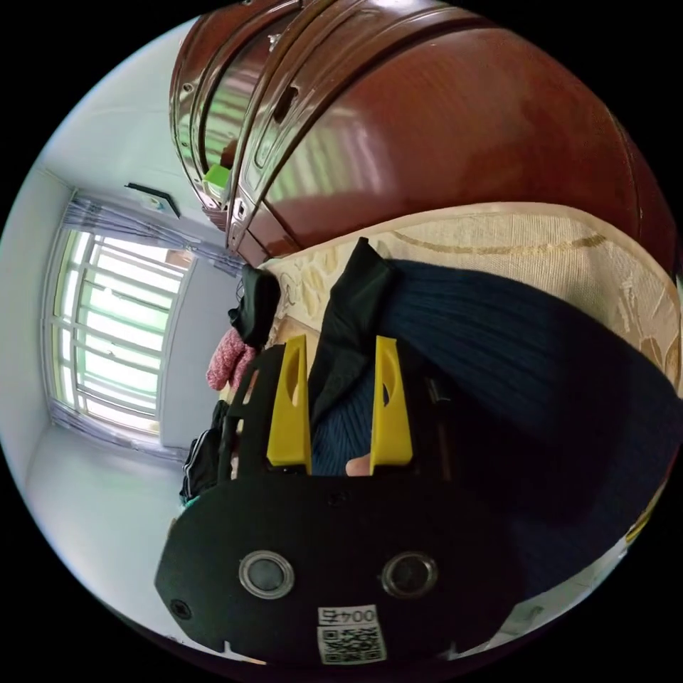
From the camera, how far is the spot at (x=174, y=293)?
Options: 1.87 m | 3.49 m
1.87 m
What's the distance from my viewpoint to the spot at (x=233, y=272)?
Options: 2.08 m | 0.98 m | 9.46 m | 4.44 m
2.08 m
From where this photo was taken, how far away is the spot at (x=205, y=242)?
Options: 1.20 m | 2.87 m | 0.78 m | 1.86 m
1.86 m
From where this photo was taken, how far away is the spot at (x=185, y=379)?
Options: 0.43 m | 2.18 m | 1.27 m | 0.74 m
2.18 m
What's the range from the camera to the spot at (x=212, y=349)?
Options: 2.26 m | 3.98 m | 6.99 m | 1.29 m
2.26 m
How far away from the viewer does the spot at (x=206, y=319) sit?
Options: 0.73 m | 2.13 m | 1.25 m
2.13 m
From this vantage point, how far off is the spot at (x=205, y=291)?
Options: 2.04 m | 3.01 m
2.04 m
